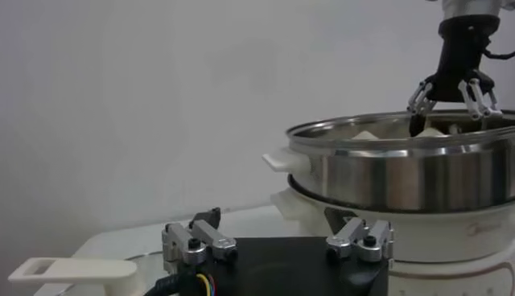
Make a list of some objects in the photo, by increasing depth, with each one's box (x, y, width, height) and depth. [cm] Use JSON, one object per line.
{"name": "stainless steel steamer pot", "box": [263, 110, 252, 103], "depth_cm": 25.8}
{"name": "white electric cooker", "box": [272, 188, 243, 108], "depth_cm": 26.1}

